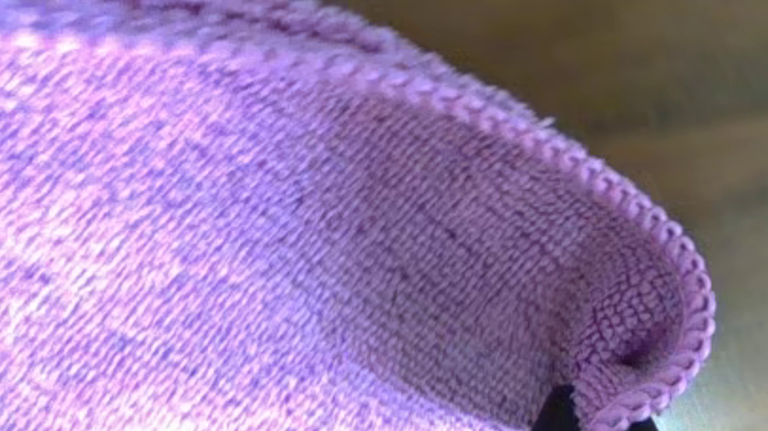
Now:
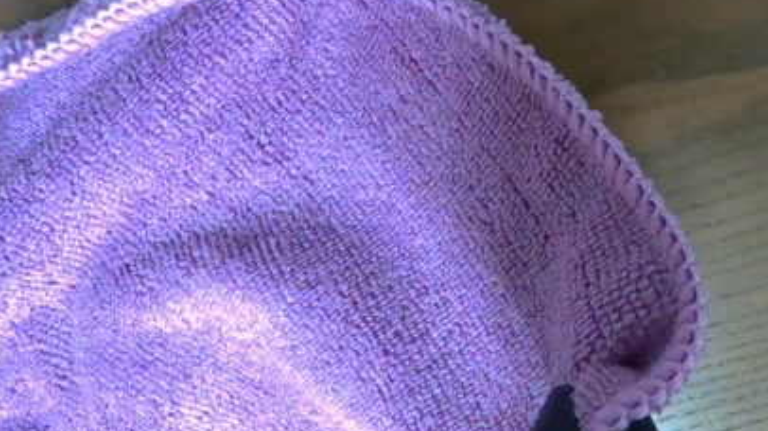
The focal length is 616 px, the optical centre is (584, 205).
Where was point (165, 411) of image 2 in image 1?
out of view
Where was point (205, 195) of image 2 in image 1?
out of view
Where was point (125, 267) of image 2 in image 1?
out of view
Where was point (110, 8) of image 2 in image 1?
out of view
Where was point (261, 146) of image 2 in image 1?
out of view
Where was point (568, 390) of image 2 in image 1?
on the gripper
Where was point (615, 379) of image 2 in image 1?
on the gripper
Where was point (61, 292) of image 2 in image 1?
out of view
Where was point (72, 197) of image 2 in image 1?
out of view
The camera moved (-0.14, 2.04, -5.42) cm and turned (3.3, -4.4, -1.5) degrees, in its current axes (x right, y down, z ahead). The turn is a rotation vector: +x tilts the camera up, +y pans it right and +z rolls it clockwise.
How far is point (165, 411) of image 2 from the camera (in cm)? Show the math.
Match in image 1: out of view, so can't triangulate
Depth ≈ 14.4 cm
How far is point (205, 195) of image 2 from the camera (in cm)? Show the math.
Match in image 1: out of view, so can't triangulate
Depth ≈ 13.5 cm
